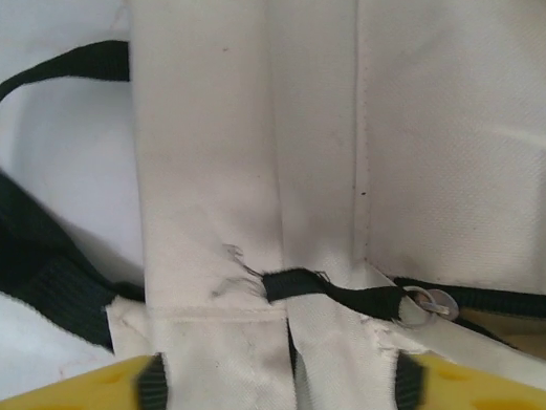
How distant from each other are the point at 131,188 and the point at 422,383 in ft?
0.48

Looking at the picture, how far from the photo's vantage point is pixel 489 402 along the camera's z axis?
0.226 ft

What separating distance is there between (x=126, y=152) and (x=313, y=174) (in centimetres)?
8.9

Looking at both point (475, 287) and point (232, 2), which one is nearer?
point (475, 287)

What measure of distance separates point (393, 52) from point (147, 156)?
95mm

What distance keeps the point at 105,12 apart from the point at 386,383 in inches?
7.43

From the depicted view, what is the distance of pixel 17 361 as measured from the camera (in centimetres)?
19.1

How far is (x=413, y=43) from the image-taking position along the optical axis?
0.400ft

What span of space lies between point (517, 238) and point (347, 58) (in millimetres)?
73

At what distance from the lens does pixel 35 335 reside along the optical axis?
19.0cm

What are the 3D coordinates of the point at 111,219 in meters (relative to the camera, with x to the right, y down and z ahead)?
(-0.072, 0.007, 0.184)

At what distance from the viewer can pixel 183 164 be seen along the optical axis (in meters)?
0.16

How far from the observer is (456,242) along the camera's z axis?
0.12 meters

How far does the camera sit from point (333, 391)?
0.484 feet

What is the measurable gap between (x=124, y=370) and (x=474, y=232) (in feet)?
0.31

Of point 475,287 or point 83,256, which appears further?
point 83,256

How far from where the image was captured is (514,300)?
0.10 metres

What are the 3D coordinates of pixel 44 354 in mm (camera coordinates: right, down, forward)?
(-108, 71, 190)

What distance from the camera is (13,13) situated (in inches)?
7.21

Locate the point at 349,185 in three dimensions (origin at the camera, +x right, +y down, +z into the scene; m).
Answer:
(0.025, -0.006, 0.135)

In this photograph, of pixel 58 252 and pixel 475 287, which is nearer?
pixel 475 287
